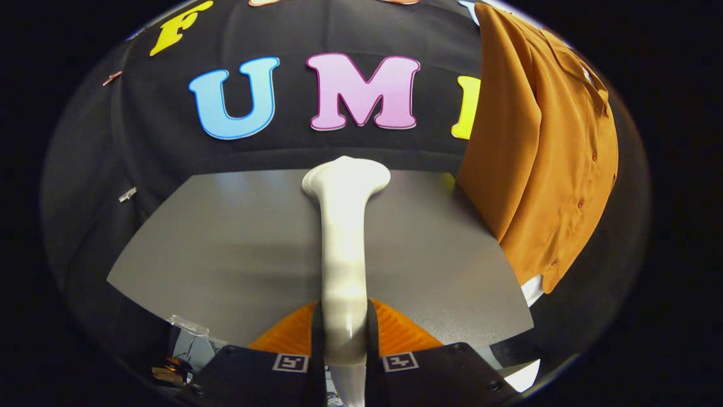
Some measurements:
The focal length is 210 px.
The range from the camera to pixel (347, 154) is 71 centimeters.
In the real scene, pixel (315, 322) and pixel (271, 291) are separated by 8 centimeters, point to point.
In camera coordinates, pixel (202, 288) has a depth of 15 centimeters.
